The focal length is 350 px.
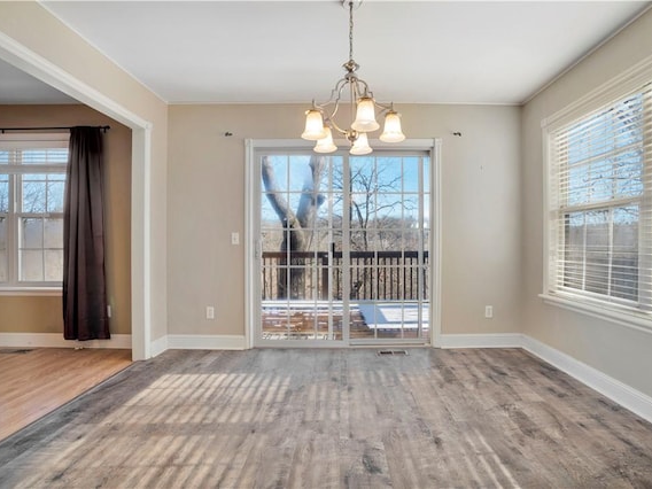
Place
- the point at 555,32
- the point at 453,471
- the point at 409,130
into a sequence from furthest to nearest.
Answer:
1. the point at 409,130
2. the point at 555,32
3. the point at 453,471

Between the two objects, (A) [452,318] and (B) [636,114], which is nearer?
(B) [636,114]

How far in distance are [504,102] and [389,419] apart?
3.34 metres

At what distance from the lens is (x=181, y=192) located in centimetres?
382

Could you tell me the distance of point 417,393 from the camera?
2632 millimetres

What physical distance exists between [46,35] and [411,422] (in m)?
3.44

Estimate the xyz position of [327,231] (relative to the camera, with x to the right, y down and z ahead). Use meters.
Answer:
(0.02, -0.15, 3.84)

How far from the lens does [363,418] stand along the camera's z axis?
7.44ft

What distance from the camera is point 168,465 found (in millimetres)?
1844

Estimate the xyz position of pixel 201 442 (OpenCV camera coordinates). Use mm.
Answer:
(-716, 1142, 2044)

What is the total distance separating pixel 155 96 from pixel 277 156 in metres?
1.33

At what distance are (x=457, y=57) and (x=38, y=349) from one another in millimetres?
4975

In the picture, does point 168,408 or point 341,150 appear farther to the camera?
point 341,150

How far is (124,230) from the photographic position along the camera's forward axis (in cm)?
383

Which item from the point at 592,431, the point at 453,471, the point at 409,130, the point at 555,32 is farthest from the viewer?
the point at 409,130

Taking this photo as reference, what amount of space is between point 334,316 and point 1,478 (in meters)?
2.70

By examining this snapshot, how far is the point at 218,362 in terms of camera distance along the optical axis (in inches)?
134

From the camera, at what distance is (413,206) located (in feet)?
12.5

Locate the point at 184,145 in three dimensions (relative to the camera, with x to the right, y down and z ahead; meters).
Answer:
(-1.52, -1.07, 3.82)

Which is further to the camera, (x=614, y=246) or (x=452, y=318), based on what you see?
(x=452, y=318)

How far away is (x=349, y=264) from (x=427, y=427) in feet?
6.39

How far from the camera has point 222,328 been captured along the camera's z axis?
3.81 metres

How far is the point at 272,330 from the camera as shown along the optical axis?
3.91 metres
